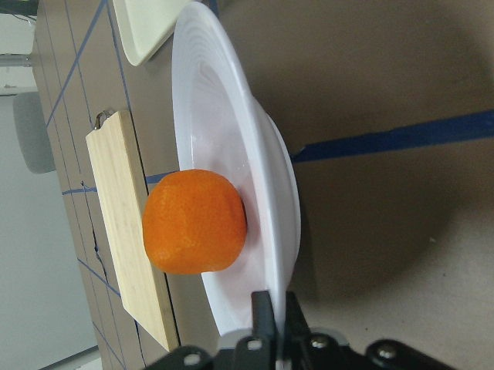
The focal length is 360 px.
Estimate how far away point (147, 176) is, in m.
0.455
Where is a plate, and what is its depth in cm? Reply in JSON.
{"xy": [227, 136], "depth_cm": 23.5}
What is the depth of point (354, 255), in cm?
19.4
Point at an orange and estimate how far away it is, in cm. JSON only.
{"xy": [194, 225], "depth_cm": 19.8}
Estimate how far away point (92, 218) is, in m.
0.851
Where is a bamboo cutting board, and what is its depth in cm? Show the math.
Location: (112, 144)
Opposite edges: (106, 119), (154, 338)
Span in pixels = √((154 - 106)² + (338 - 119)²) = 224 px
Physical span ≈ 32.7 cm
Distance = focal length × physical span / span in pixels = 360 × 32.7 / 224 = 52.6 cm
